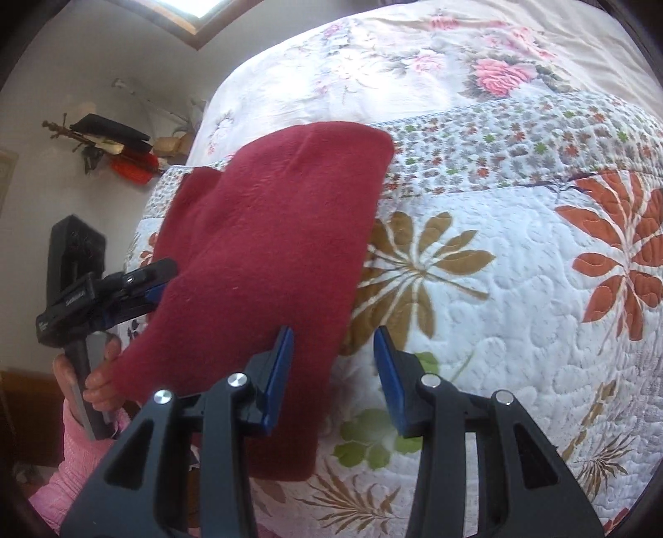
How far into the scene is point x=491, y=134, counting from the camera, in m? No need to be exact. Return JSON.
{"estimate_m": 0.20}
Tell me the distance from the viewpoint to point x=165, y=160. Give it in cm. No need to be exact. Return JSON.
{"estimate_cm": 189}
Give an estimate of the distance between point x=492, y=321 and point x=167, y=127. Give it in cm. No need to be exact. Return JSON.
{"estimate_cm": 305}
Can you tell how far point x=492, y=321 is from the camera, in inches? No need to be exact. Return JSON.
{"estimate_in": 5}
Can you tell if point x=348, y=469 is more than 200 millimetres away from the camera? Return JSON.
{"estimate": false}
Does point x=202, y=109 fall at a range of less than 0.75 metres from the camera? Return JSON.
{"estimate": false}
